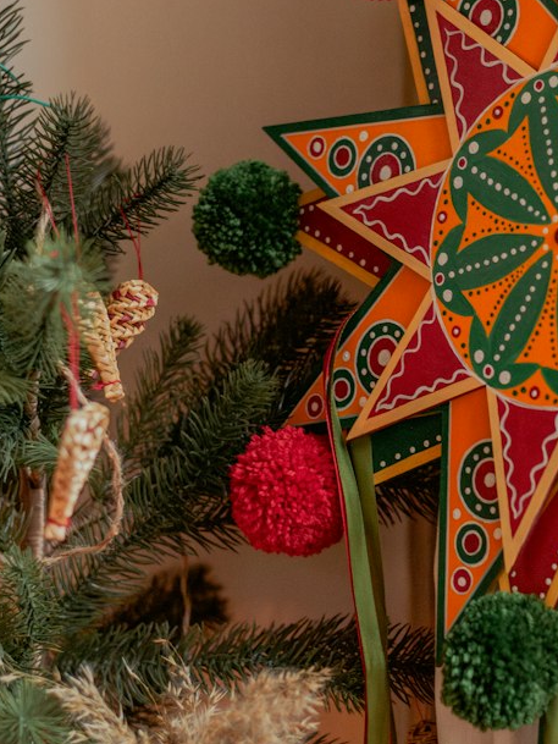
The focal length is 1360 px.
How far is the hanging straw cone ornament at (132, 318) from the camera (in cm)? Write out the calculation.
Opposite edges: (127, 281), (127, 348)
Real size ≈ 4.4 cm
Size in the image = 348 − 281 = 67 px
Depth = focal length × real size / size in the image = 1360 × 4.4 / 67 = 89.3 cm
